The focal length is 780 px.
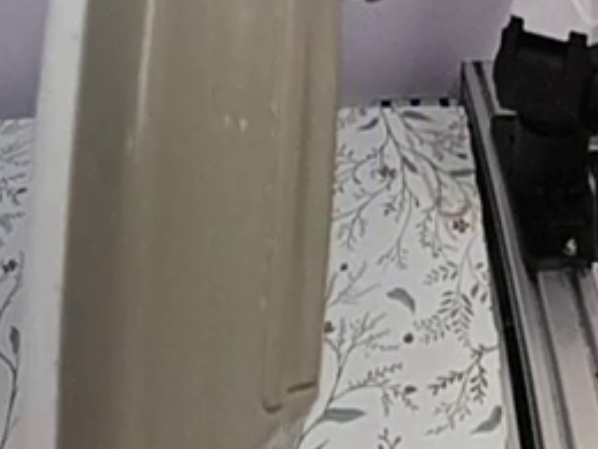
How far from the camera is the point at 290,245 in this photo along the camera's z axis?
0.091 m

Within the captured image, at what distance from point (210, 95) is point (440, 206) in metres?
0.566

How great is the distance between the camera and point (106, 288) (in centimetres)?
7.0

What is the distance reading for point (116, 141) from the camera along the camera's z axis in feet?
0.230

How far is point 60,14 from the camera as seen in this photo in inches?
2.84

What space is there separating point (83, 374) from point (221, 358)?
1.5cm

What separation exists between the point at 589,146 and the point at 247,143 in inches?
22.91

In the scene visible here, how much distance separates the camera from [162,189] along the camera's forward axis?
0.072 m

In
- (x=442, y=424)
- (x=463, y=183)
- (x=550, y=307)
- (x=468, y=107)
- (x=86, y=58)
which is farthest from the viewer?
(x=468, y=107)

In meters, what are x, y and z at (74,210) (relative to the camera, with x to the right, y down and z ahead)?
(-0.021, -0.001, 0.070)

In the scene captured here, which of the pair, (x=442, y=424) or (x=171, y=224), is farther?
(x=442, y=424)

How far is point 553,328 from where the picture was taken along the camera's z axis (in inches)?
20.26

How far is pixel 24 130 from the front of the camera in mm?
781

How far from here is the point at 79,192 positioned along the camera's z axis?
0.070 meters

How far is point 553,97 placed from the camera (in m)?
0.530

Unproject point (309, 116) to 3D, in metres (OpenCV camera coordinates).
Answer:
(0.001, -0.013, 0.093)

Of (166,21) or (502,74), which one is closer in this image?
(166,21)

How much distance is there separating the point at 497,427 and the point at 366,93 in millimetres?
445

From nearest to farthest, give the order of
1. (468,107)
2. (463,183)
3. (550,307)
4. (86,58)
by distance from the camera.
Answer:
1. (86,58)
2. (550,307)
3. (463,183)
4. (468,107)

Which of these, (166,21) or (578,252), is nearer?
(166,21)

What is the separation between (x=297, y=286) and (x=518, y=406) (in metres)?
0.421

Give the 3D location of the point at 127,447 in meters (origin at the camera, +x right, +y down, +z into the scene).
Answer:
(-0.016, 0.021, 0.071)
